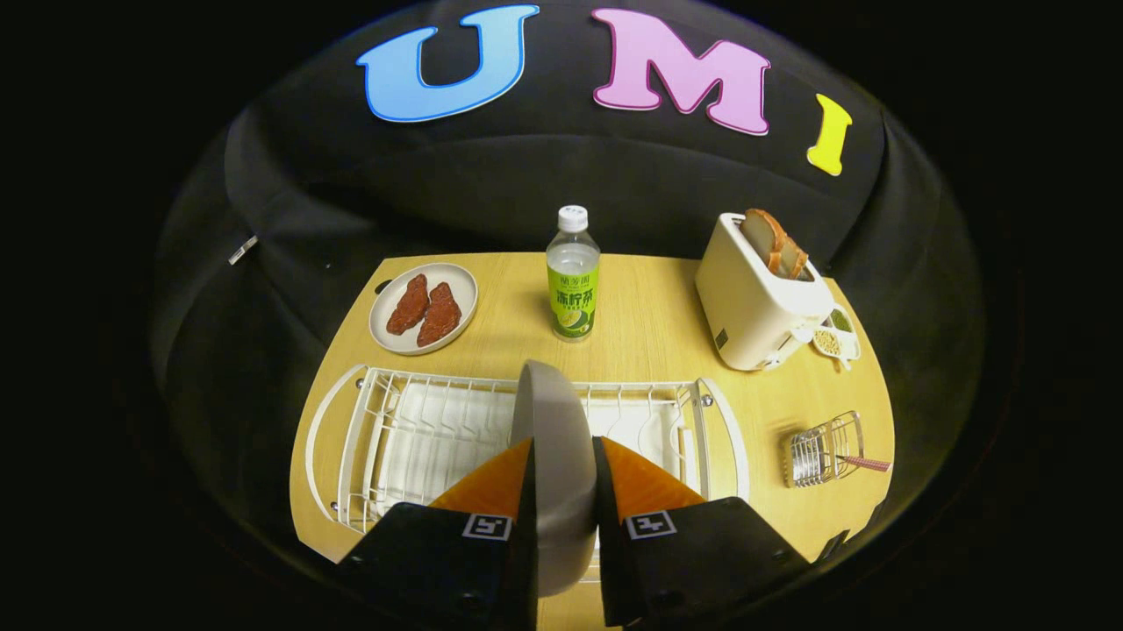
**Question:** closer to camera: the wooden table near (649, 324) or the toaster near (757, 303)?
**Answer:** toaster

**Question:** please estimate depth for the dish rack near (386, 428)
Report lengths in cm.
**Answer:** 30.7

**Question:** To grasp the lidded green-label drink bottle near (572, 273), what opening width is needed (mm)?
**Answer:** 56

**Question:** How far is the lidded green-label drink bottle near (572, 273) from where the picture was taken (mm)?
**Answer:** 306

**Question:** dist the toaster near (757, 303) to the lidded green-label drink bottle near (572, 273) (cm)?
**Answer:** 22.2

